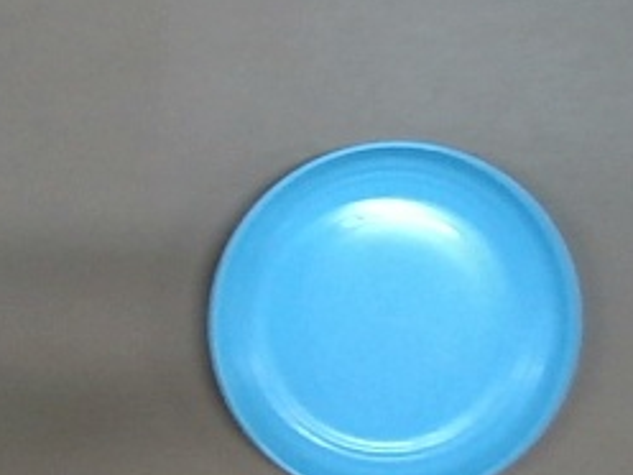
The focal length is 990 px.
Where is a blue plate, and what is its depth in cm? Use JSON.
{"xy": [394, 294], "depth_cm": 54.9}
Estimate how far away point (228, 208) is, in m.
0.549
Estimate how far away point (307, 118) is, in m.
0.545
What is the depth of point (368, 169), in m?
0.537
